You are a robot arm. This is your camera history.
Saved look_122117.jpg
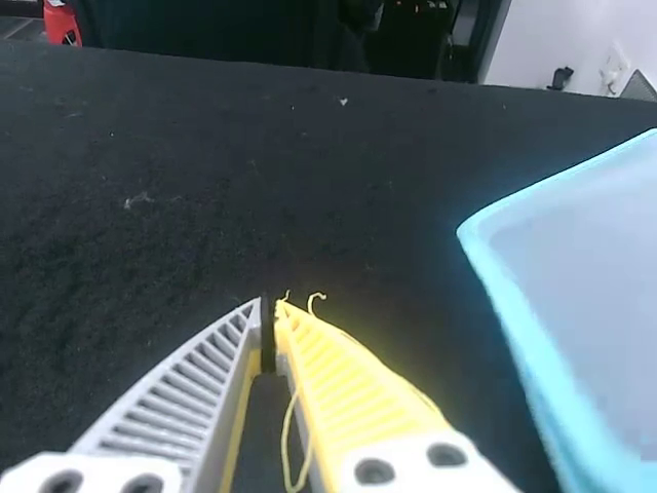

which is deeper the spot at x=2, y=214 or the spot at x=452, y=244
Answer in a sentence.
The spot at x=2, y=214 is the more distant one.
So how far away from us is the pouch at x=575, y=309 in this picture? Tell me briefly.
Roughly 27.0 centimetres.
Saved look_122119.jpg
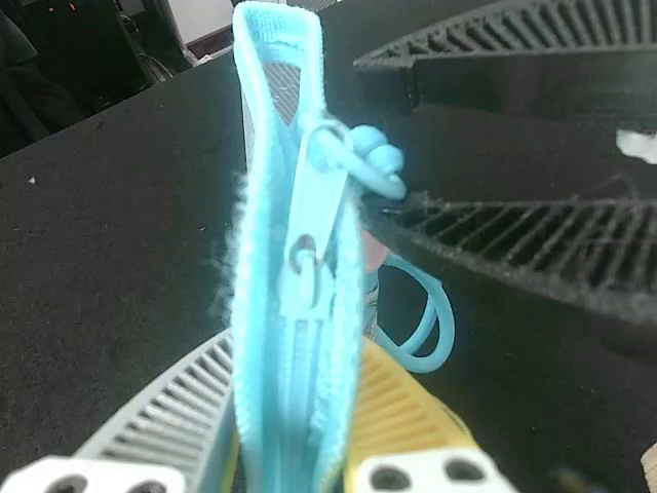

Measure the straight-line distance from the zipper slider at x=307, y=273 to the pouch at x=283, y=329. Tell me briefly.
Best guess: 1.2 centimetres.
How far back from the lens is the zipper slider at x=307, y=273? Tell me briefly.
Looks like 8.9 centimetres.
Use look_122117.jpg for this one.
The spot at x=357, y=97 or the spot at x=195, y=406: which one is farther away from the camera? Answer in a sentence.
I'd go with the spot at x=357, y=97.
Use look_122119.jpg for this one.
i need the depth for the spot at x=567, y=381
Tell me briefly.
26.0 centimetres.
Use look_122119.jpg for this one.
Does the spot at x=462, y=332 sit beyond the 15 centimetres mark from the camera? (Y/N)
Y
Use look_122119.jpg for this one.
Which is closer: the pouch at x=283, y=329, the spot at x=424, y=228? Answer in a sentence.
The pouch at x=283, y=329 is closer.
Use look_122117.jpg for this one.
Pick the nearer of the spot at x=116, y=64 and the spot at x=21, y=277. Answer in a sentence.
I'd say the spot at x=21, y=277.
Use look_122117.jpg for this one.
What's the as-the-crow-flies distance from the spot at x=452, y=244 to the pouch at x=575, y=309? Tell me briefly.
Looks like 8.4 centimetres.
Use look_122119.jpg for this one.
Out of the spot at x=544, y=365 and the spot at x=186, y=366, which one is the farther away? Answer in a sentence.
The spot at x=544, y=365, it's more distant.
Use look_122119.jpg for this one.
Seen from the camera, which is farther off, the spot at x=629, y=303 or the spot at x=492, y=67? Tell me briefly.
the spot at x=492, y=67
